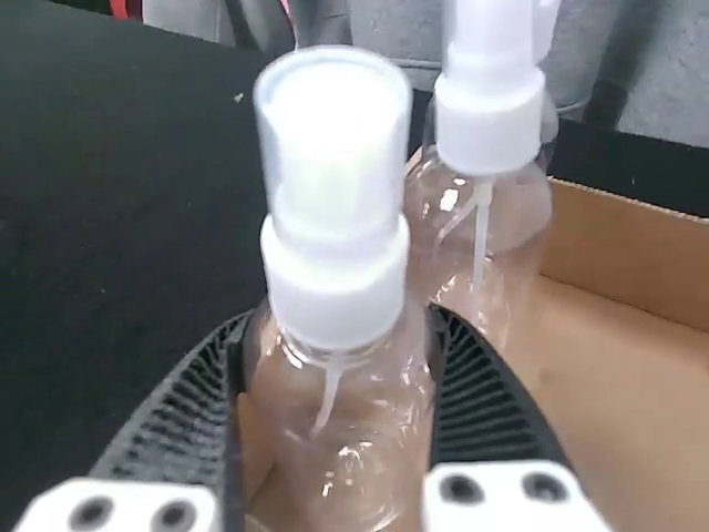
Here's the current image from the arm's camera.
Question: Say the depth of the point at (209,416). In inches, please.
Answer: 3.4 inches

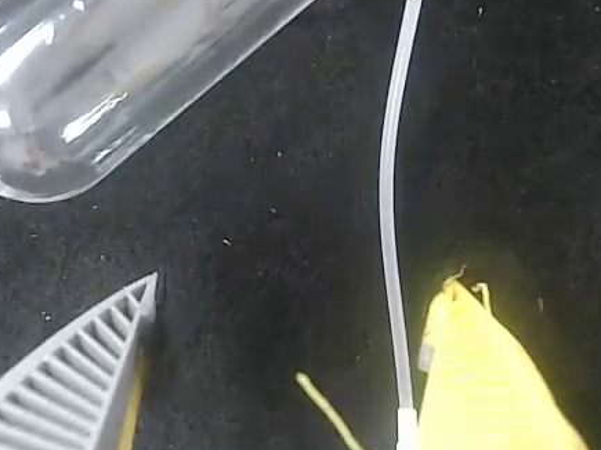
Question: Say the depth of the thin dip tube at pixel (387,185). In inches, please.
Answer: 6.3 inches

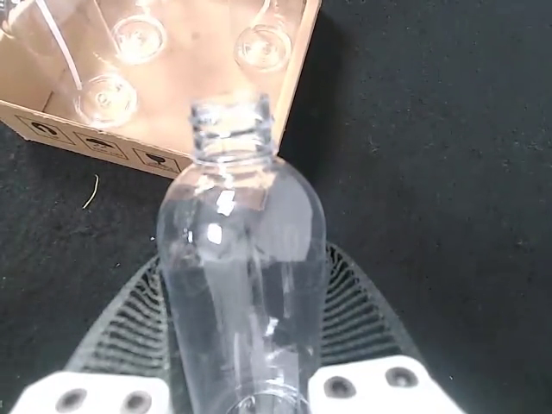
Question: Say the depth of the point at (465,333). In inches, please.
Answer: 8.5 inches

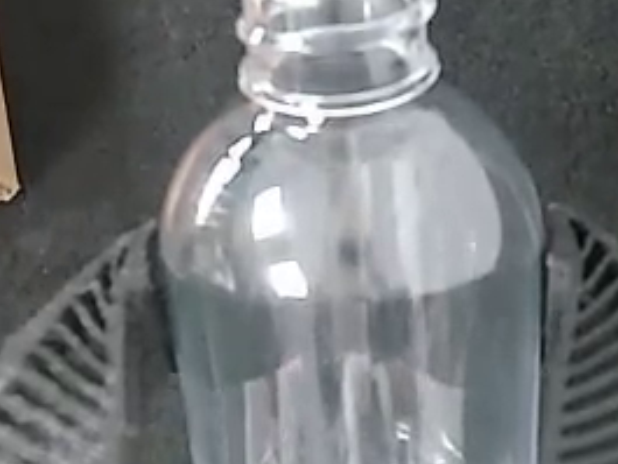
Question: Say the depth of the open bottle at pixel (348,341). In inches, please.
Answer: 4.8 inches

